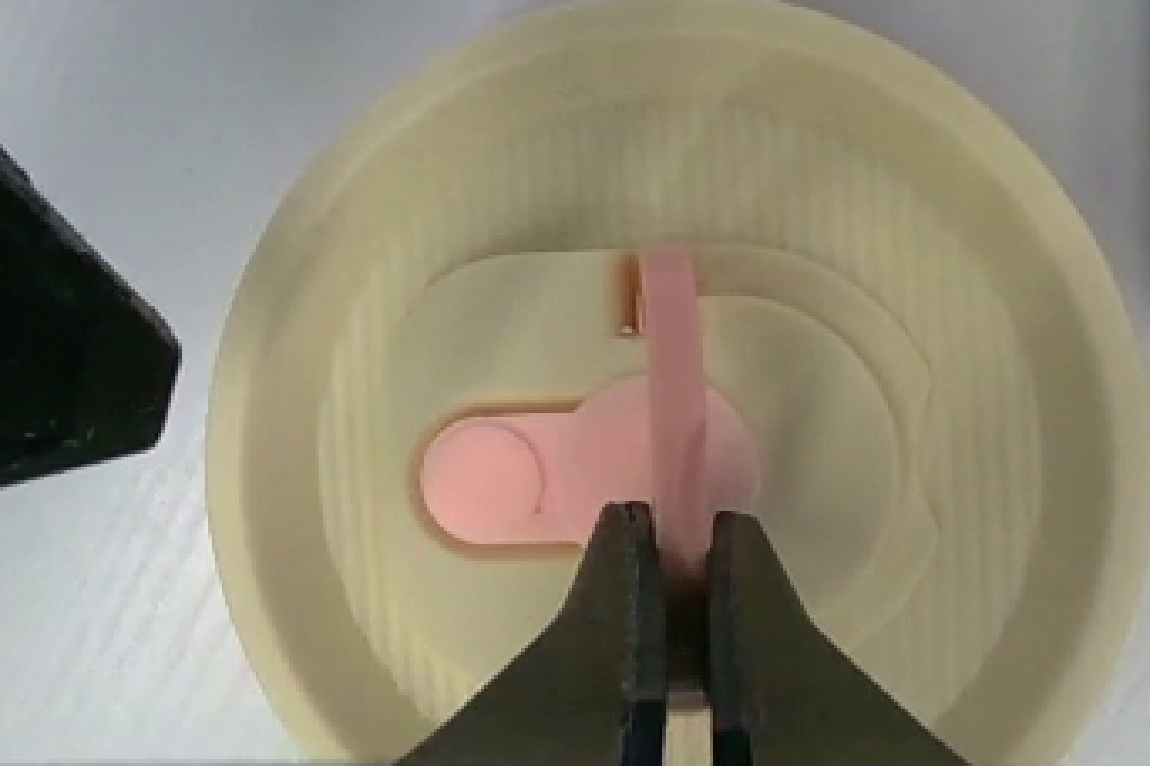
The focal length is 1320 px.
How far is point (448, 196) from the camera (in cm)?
16.4
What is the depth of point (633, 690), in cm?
9.4
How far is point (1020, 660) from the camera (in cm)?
15.7
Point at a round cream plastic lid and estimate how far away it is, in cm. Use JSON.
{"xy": [963, 428], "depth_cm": 15.8}
